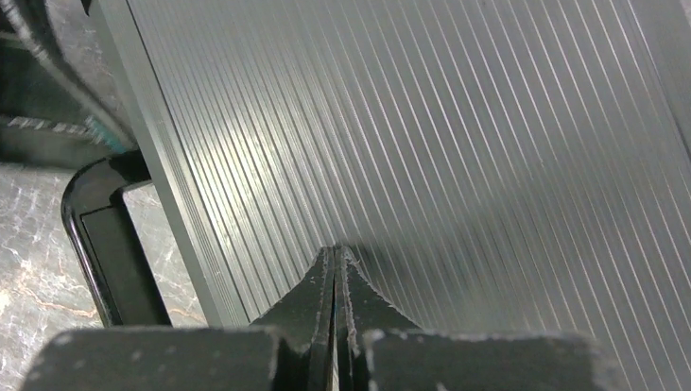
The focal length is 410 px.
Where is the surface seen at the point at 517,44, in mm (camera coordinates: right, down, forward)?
(63, -55, 151)

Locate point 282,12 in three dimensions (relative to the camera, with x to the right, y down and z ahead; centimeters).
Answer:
(-2.4, -7.0, 15.8)

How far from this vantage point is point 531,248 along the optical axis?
0.506 ft

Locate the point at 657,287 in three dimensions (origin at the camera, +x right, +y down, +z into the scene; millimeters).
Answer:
(116, 34, 151)

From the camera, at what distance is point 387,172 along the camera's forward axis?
0.157 m

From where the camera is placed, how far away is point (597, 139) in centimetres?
15.0

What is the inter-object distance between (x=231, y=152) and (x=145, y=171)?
7.9 centimetres

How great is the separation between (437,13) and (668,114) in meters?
0.091

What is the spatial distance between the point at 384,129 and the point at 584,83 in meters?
0.074

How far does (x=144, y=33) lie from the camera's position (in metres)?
0.163

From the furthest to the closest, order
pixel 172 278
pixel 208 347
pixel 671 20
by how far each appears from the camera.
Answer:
pixel 172 278 > pixel 671 20 > pixel 208 347

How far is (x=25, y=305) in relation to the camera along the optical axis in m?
0.290

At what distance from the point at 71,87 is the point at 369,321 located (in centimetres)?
19.5

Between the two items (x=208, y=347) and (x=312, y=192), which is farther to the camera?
(x=312, y=192)

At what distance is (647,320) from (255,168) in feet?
0.524

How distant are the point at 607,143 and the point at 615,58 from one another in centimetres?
3.0

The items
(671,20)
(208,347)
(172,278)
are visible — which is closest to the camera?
(208,347)

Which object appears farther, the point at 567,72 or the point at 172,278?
the point at 172,278

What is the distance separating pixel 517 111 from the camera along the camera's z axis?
15.2cm

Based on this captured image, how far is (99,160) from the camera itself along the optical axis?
0.677ft

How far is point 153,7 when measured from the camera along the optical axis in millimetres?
162

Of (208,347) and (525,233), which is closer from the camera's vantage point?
(208,347)

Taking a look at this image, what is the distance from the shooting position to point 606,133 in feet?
0.492
